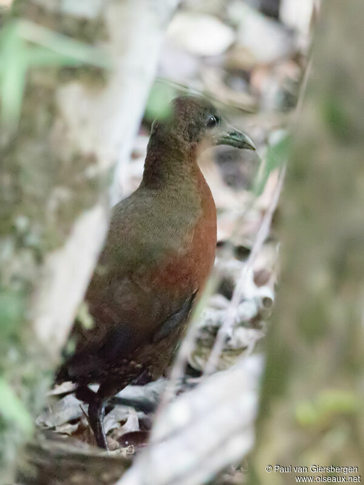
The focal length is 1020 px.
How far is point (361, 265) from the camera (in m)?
0.364
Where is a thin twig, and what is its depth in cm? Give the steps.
Pixel: (243, 277)
Edges: (207, 374), (285, 167)
Apparent span = √((285 - 207)² + (374 - 167)²) = 221 px
Actual span ≈ 11.9 cm
Depth = focal length × actual span / apparent span = 1020 × 11.9 / 221 = 54.9 cm
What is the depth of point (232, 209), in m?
0.872
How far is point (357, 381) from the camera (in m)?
0.366
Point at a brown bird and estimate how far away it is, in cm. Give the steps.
Pixel: (151, 261)
Edges: (97, 443), (207, 101)
Apparent span = √((207 - 97)² + (443 - 101)²) = 359 px
Actual span ≈ 23.0 cm
Depth = focal length × actual span / apparent span = 1020 × 23.0 / 359 = 65.3 cm
